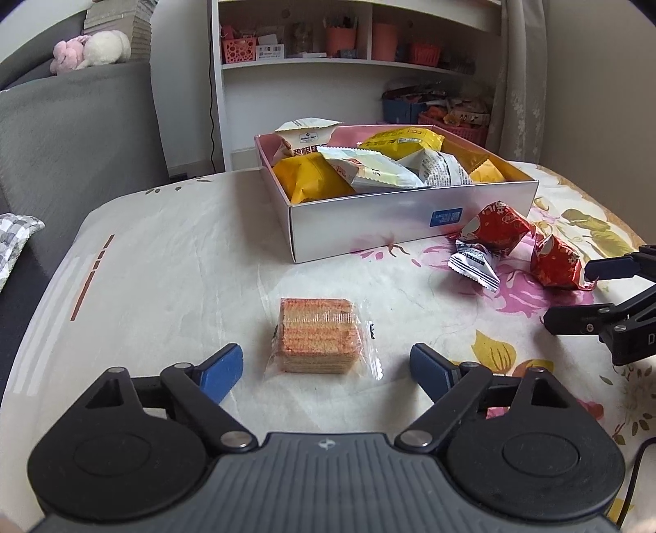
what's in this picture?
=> a robot gripper is reaching over a table with a clear-wrapped wafer-like snack, a box full of snack packets and a few loose wrapped items.
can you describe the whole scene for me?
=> a black gripper with blue tips is in front of a table covered with a floral cloth, where a wrapped layered snack lies near an open box of colorful packets. some red and silver wrapped items sit beside the box, and part of another black gripper or arm pokes in from the right. behind the table there's a grey sofa with soft toys on it, a white shelf with baskets and pots, and a curtain.
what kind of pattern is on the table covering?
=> it has a floral print with pink flowers and yellow and green leaves on a pale background.
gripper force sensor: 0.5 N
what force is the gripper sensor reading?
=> 0.5 N
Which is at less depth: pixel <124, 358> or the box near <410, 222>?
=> pixel <124, 358>
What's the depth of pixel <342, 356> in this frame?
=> 0.139 m
